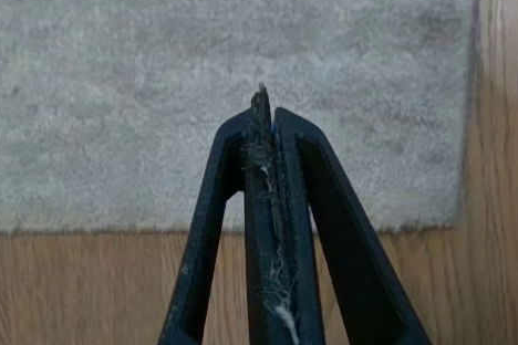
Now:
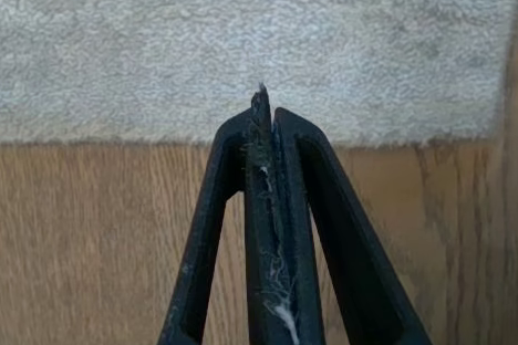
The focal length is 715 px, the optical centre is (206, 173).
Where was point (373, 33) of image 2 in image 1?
[348, 134]
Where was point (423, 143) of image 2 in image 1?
[396, 228]
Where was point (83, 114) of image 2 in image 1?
[105, 204]
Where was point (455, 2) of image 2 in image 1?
[414, 110]
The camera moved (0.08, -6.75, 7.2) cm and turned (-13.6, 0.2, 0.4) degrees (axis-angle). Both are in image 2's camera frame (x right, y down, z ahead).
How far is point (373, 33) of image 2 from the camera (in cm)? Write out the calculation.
Same point in image 1: (348, 134)
Lens distortion: small
With the camera's turn undone = (348, 134) rotated by (13.6, -0.2, -0.4) degrees = (351, -43)
Disparity in y = -43 - 33 = -76 px
Pixels from centre = -43 - 173 = -216 px
Depth = (focal length × move down - pixels from centre × move ahead) / disparity = (715 × (-6.75) - (-216) × 7.2) / (-76) = (-4826.25 - (-1555.2)) / (-76) = -3271.05 / (-76) = 43.0 cm
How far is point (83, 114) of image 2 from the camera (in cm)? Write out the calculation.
Same point in image 1: (105, 204)
Lens distortion: small
With the camera's turn undone = (105, 204) rotated by (13.6, -0.2, -0.4) degrees = (100, 33)
Disparity in y = 33 - 114 = -81 px
Pixels from centre = 33 - 173 = -140 px
Depth = (focal length × move down - pixels from centre × move ahead) / disparity = (715 × (-6.75) - (-140) × 7.2) / (-81) = (-4826.25 - (-1008)) / (-81) = -3818.25 / (-81) = 47.1 cm
